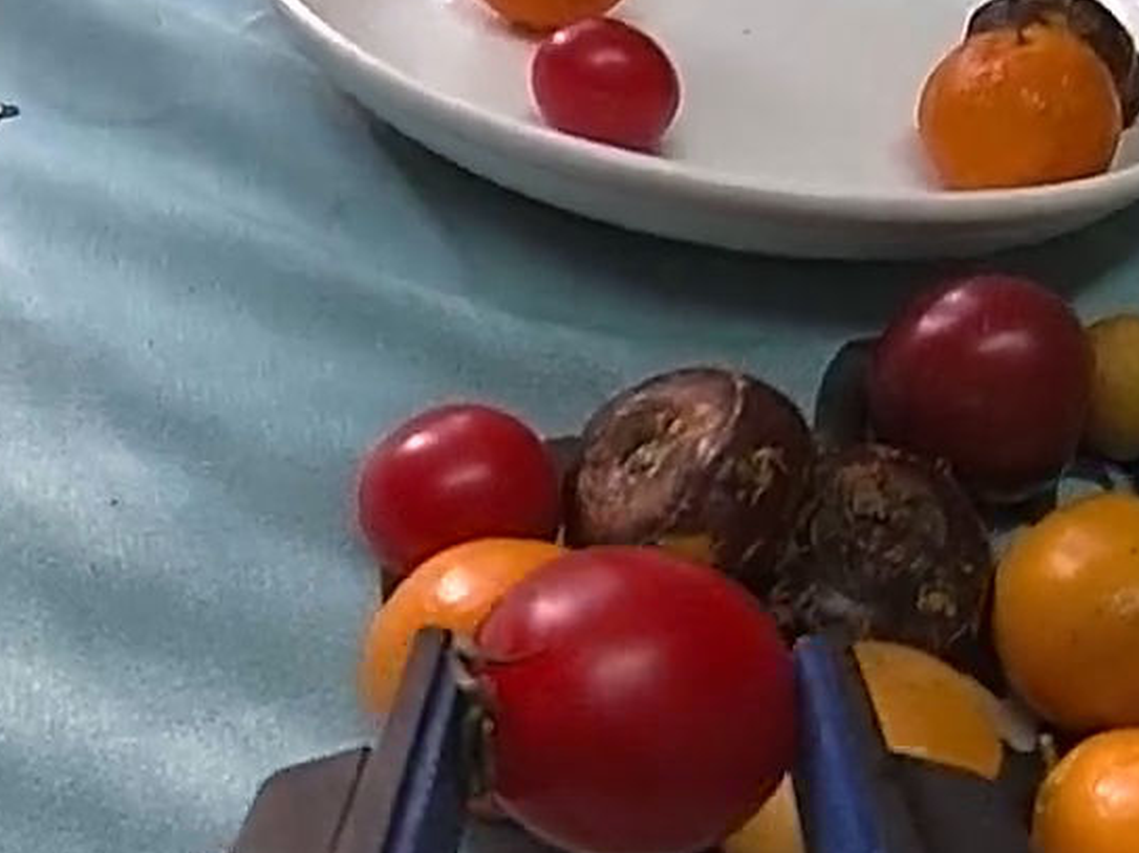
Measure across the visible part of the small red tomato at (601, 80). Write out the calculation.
Real span ~ 3.2 cm
Edge pixels: (531, 61), (678, 102)
Span in the image = sqrt((678 - 531)**2 + (102 - 61)**2) = 153 px
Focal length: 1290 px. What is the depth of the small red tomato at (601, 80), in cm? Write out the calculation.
Depth = focal length * real span / span in the image = 1290 * 3.2 / 153 = 27.0 cm
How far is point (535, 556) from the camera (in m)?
0.17
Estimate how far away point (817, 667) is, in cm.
11.5
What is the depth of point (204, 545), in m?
0.20
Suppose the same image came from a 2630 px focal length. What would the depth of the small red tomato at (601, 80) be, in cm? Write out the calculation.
Depth = focal length * real span / span in the image = 2630 * 3.2 / 153 = 55.0 cm
